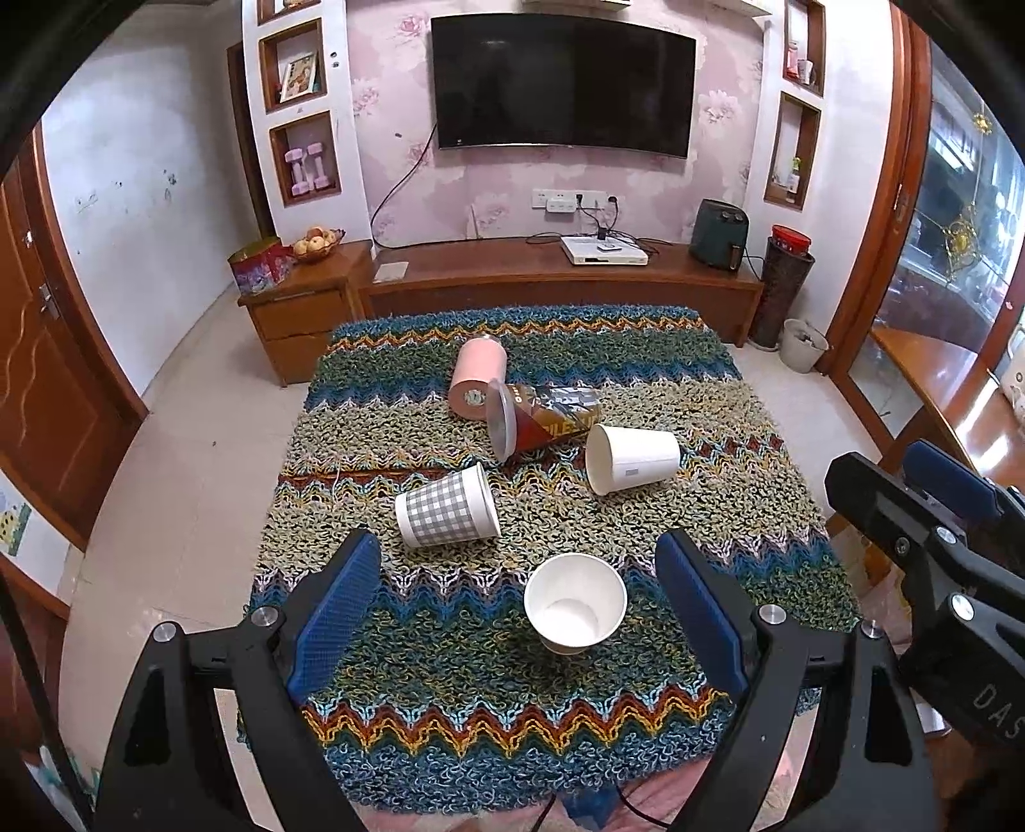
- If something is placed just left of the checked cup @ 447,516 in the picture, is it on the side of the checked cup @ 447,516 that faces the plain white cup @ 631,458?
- No
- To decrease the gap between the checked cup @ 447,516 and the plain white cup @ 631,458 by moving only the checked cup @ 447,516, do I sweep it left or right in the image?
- Right
